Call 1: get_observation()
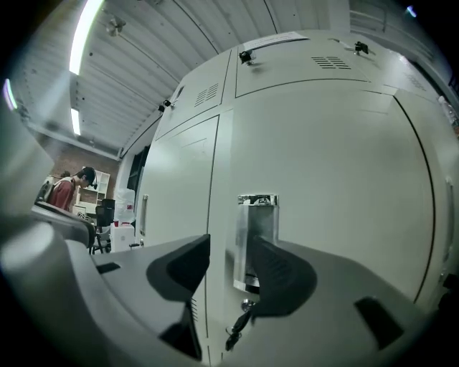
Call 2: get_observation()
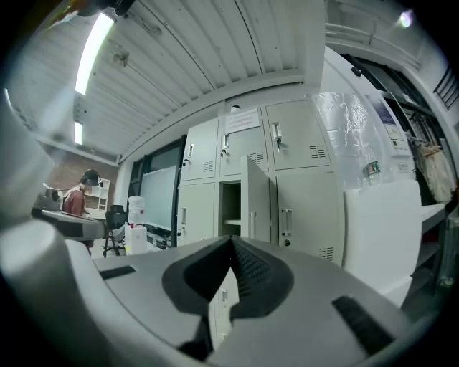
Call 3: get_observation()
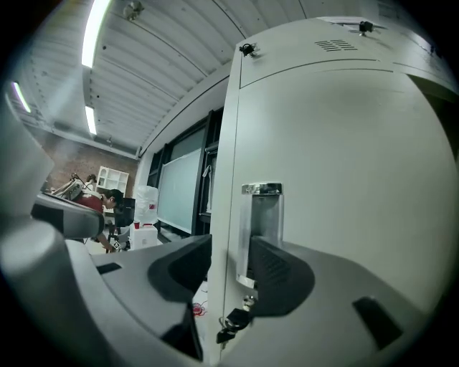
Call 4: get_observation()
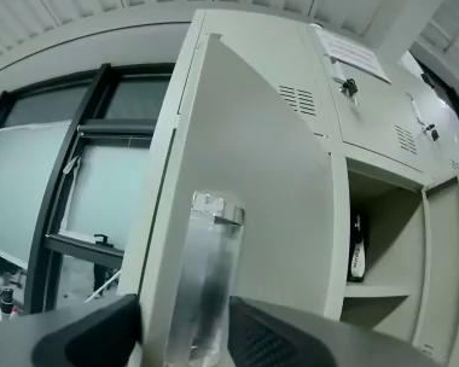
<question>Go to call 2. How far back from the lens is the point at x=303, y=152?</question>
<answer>Roughly 437 millimetres.</answer>
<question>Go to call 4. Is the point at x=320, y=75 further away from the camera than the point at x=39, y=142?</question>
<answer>Nope</answer>
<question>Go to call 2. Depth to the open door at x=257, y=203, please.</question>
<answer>Depth: 312 millimetres.</answer>
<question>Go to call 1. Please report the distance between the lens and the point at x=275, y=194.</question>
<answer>Around 106 millimetres.</answer>
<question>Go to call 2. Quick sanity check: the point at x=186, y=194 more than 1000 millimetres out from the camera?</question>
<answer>Nope</answer>
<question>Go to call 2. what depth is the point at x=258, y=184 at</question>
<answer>Roughly 343 millimetres from the viewpoint.</answer>
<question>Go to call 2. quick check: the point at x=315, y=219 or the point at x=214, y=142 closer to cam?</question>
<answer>Closer: the point at x=315, y=219</answer>
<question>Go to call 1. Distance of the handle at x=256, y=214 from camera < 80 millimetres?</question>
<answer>Nope</answer>
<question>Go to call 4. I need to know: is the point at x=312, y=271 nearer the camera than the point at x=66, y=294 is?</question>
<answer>Yep</answer>
